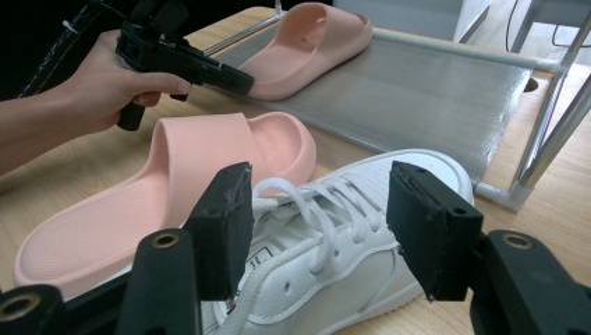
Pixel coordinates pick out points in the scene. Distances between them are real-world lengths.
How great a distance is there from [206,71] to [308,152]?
5.35 inches

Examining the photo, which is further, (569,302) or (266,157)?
(266,157)

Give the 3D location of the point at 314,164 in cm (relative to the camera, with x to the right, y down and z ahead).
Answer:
(1.8, -0.3, 27.6)

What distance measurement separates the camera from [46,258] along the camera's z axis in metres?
0.218

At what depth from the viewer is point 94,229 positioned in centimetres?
23.5

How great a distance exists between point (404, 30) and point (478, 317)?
1925mm

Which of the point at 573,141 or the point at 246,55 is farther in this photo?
the point at 246,55

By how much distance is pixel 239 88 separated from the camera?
34.8 centimetres

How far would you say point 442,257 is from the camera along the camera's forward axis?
71 millimetres

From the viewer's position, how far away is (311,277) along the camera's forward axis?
12.9 centimetres

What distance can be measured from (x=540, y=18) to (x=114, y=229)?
1.819 meters

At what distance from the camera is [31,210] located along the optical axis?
0.297 m

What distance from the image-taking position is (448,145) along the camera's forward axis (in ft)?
0.998

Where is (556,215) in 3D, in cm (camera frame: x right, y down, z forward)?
(21.1, 3.9, 24.1)

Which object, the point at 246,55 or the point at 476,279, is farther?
the point at 246,55

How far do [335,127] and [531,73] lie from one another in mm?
273

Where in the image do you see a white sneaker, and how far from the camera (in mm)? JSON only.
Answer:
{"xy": [335, 257], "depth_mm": 139}

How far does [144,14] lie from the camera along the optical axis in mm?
266
